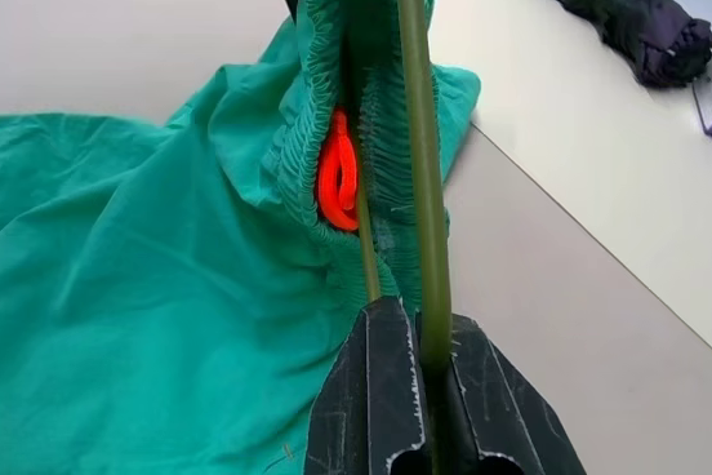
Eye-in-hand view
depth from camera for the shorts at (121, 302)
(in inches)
9.7
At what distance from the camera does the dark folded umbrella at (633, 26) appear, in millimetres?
499
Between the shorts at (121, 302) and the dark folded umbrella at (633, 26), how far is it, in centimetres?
52.3
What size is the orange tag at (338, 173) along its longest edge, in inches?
1.2
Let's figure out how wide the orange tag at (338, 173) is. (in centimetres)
1.0
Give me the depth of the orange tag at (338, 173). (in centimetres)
13.6
